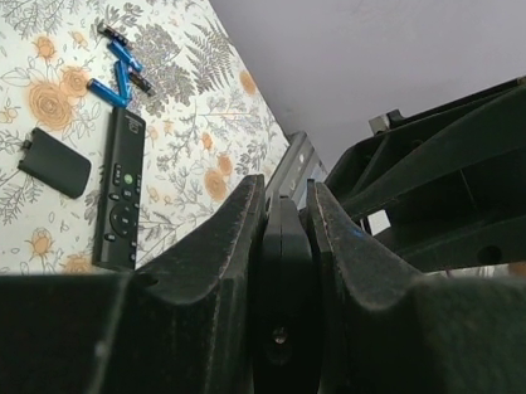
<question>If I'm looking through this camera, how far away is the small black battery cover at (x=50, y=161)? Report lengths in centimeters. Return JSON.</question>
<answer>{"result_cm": 38.9}</answer>
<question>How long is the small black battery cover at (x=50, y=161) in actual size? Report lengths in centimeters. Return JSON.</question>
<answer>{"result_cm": 5.7}</answer>
